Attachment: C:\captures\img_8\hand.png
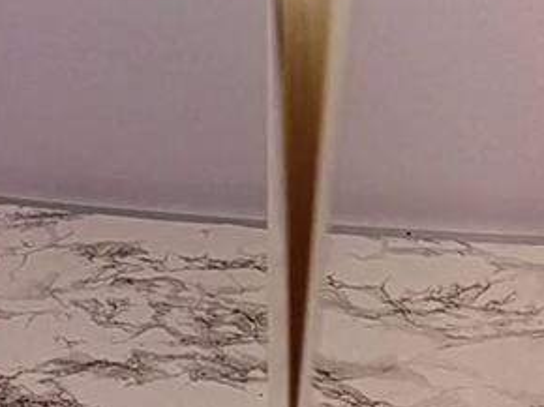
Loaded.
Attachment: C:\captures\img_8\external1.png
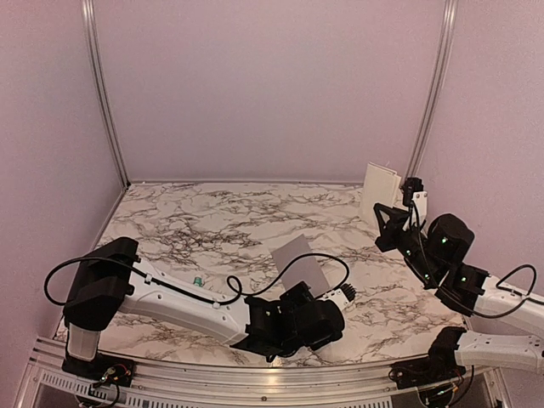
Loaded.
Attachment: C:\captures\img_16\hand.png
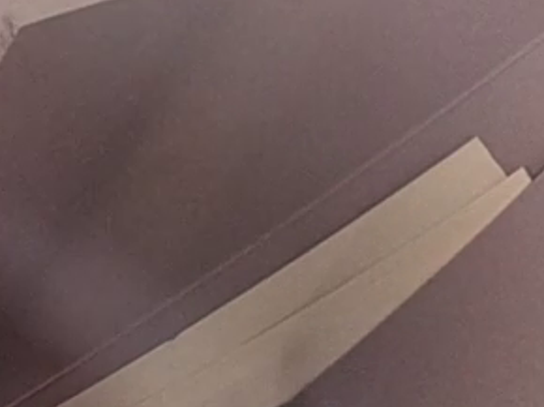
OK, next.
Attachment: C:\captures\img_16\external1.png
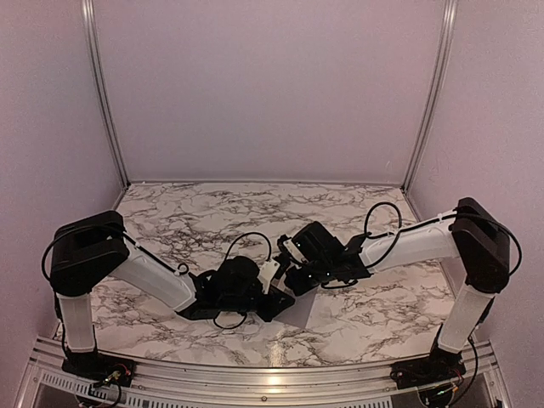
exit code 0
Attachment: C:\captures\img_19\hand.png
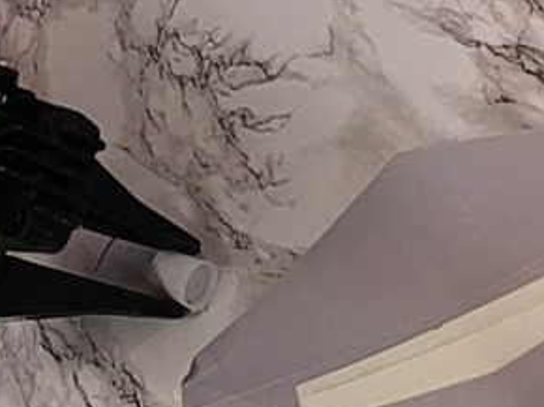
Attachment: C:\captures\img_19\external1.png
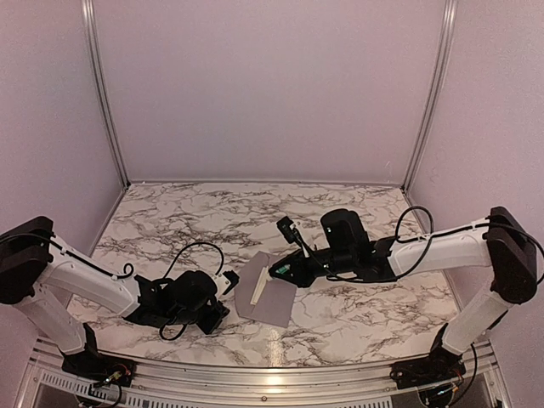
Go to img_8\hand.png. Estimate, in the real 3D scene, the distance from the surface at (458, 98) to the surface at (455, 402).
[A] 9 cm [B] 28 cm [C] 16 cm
B

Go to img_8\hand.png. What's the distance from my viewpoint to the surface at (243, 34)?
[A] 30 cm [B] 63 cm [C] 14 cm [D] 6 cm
B

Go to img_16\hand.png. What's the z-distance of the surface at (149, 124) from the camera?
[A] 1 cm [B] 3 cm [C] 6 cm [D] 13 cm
D

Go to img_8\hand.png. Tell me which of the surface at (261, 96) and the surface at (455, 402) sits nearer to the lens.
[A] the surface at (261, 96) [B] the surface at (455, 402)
B

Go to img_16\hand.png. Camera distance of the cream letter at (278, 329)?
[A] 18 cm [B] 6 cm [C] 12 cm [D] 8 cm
C

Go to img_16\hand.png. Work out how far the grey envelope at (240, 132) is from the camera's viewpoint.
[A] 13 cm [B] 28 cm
A

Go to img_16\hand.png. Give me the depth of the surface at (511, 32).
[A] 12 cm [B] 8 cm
A

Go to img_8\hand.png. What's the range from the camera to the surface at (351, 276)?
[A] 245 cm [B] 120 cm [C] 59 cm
C

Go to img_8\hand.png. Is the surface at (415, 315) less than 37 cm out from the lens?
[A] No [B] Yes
A

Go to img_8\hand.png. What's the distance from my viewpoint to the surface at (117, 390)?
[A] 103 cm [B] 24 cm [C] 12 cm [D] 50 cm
D

